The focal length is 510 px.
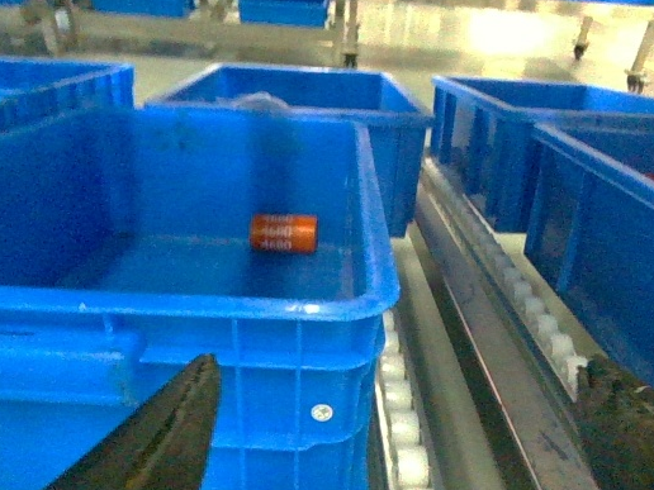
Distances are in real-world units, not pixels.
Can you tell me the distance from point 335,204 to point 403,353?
21.5cm

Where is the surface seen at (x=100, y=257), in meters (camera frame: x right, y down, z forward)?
(-0.261, 0.015, 0.594)

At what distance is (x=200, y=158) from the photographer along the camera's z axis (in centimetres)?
60.5

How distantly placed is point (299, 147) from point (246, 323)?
410 millimetres

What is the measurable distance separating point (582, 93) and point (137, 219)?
874mm

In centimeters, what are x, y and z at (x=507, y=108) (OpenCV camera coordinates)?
(23.0, -17.5, 64.4)

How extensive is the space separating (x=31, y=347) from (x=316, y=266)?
1.310 feet

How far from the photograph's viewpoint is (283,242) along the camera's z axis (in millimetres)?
601

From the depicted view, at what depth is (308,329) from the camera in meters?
0.212

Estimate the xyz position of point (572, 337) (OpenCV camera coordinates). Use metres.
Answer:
(0.268, 0.102, 0.542)

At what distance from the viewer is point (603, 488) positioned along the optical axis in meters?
0.087

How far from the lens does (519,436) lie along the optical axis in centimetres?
34.1

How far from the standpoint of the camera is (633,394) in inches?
3.30

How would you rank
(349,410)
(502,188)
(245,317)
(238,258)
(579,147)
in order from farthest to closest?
(502,188), (238,258), (579,147), (349,410), (245,317)

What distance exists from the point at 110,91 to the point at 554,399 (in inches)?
33.32

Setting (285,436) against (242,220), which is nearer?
(285,436)

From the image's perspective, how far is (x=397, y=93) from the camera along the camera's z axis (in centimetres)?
80.9

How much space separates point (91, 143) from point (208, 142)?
0.128 meters

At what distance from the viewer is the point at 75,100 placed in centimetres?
76.8

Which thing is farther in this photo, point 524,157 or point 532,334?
point 524,157

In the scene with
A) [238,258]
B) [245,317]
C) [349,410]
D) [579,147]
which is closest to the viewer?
[245,317]

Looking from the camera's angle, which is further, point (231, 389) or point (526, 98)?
point (526, 98)

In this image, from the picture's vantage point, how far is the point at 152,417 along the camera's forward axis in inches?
3.11
